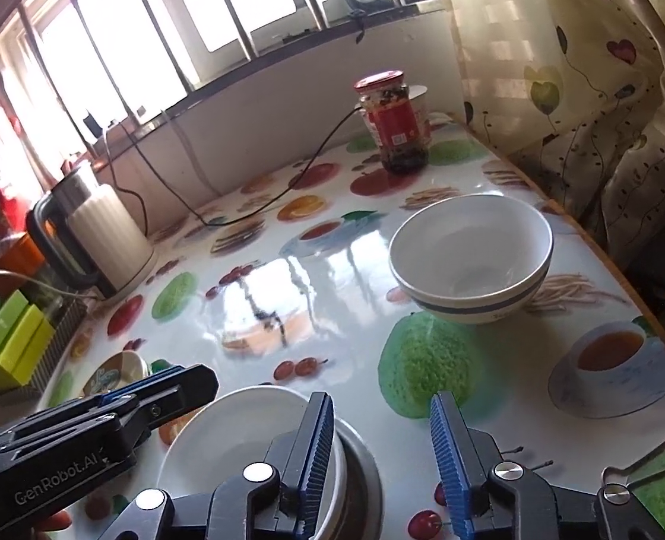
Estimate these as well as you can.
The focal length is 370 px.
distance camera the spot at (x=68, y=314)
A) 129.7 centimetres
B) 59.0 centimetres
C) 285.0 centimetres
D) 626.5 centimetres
B
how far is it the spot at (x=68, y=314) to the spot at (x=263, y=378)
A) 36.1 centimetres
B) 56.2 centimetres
B
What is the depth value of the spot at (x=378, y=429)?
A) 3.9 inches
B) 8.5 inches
B
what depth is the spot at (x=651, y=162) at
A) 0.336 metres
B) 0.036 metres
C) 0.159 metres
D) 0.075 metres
A
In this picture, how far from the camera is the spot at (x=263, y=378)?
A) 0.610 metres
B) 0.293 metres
B
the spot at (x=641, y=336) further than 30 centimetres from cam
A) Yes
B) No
B
